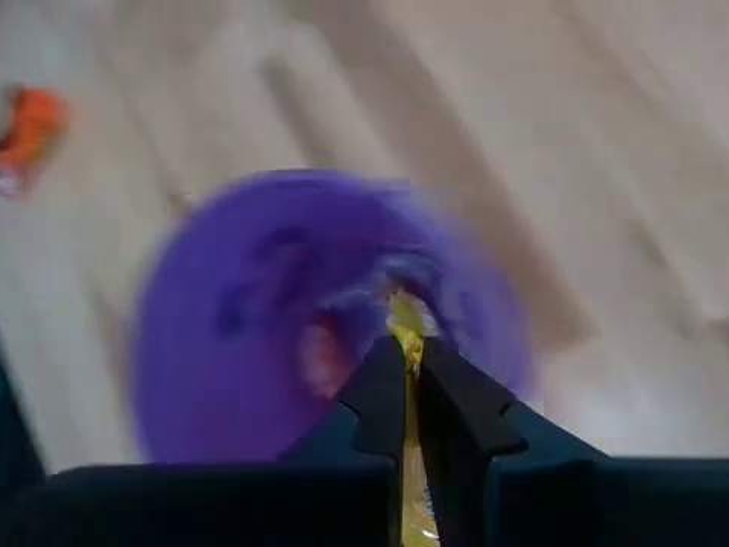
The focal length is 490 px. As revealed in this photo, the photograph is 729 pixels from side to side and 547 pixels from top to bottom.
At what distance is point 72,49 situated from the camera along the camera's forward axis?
0.372 meters

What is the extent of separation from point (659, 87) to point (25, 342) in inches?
18.27

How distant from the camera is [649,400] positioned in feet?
0.727

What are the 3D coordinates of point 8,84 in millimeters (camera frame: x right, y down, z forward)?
(-288, -153, 403)

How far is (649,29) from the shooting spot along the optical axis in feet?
0.721

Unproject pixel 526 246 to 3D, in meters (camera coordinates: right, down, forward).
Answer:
(0.080, -0.013, 0.243)

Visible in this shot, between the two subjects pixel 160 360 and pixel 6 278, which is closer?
pixel 160 360

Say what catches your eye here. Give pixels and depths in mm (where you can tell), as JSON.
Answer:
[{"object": "purple bucket", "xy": [242, 306], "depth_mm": 236}, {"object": "yellow-wrapped candy", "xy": [406, 325]}]

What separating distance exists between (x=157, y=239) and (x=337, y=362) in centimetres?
16.3

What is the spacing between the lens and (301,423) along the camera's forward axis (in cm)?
26.2

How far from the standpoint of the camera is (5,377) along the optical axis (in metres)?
0.409

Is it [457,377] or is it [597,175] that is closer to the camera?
[457,377]

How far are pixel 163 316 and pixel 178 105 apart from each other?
189 millimetres

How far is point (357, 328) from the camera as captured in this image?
0.864 ft

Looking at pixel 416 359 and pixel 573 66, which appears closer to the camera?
pixel 416 359

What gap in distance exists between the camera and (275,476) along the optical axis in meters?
0.035

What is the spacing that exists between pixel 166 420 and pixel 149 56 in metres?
0.259

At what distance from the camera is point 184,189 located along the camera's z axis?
12.97 inches
